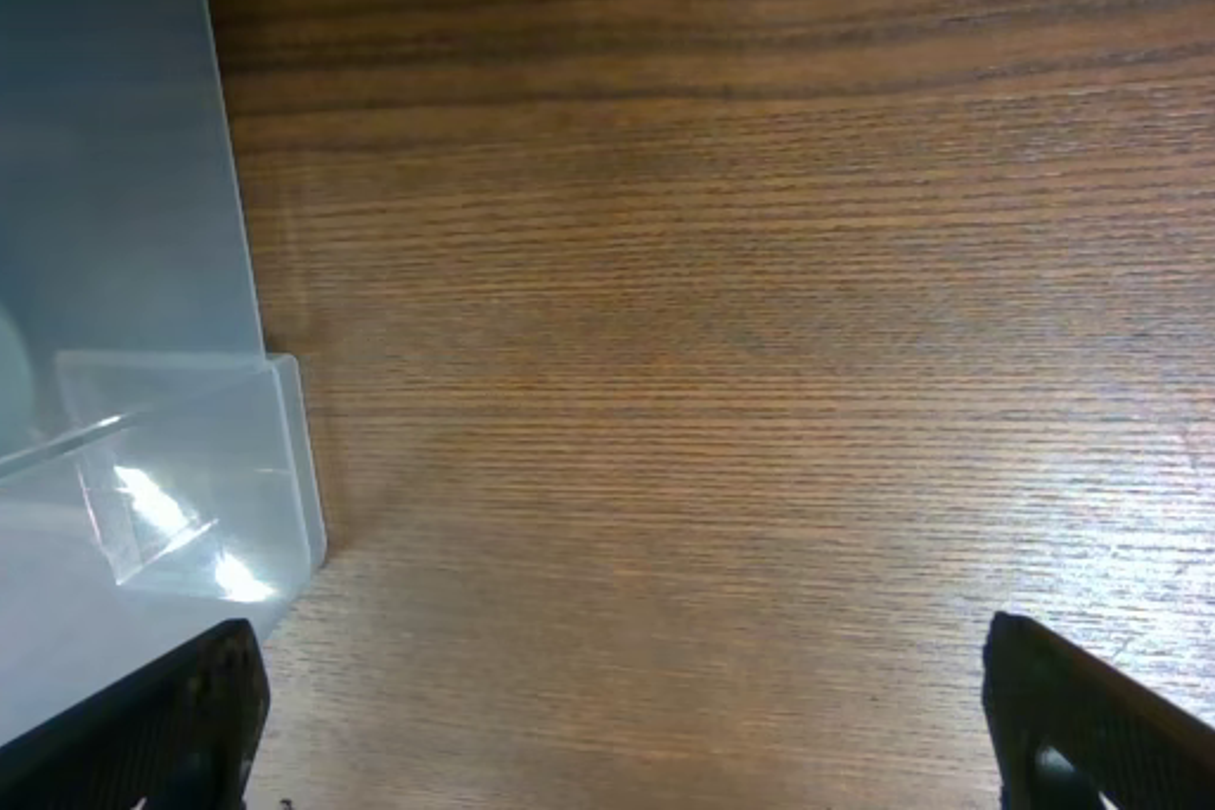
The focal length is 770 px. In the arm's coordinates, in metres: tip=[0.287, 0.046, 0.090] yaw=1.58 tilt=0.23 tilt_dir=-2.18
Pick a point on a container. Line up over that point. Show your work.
Container: at (88, 517)
Going straight down, the gripper lands at: (684, 403)
Error right in the image ≈ -0.179 m
Error up in the image ≈ -0.047 m
Image right, in the arm's axes = (cos(yaw), sin(yaw)) = (cos(1.58), sin(1.58)) = (-0.009, 1.000)
Image up, in the arm's axes = (-sin(yaw), cos(yaw)) = (-1.000, -0.009)
Move = error right * image right + error up * image up = -0.179 * (-0.009, 1.000) + (-0.047) * (-1.000, -0.009) = (0.049, -0.179) m
New position = tip + move = (0.287, 0.046) + (0.049, -0.179) = (0.336, -0.133) m
Length of the move = sqrt(0.049^2 + (-0.179)^2) = 0.186 m
Lined up before moving (within 0.02 m)? 0.186 >= 0.02, so no
